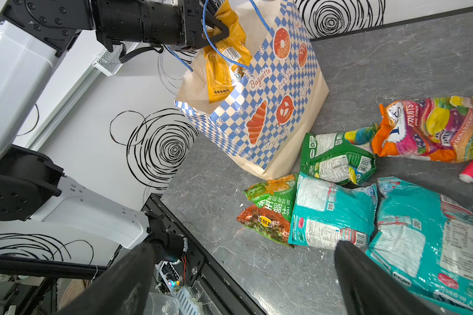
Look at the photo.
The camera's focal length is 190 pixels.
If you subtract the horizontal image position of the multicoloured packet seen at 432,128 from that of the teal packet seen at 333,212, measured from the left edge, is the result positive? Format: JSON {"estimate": "no"}
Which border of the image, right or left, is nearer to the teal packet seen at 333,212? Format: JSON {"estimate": "right"}
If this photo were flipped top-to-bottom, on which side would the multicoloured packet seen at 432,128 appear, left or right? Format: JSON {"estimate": "right"}
